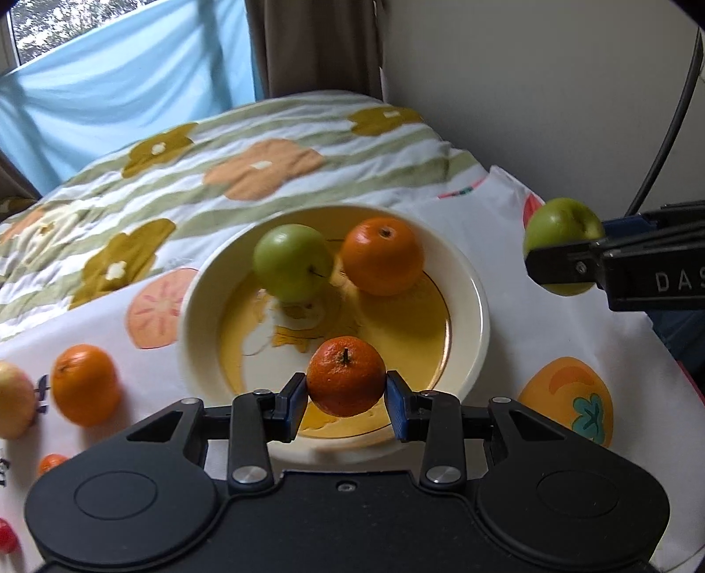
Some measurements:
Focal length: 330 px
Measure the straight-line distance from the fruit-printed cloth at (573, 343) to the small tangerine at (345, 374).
about 7.5 inches

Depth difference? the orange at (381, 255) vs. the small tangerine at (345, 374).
about 3.0 inches

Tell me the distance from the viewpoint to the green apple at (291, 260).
about 8.0 inches

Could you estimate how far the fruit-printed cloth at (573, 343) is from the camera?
about 8.2 inches

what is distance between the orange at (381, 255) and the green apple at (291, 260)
about 2.2 inches

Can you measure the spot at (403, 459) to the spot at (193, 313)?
about 6.4 inches

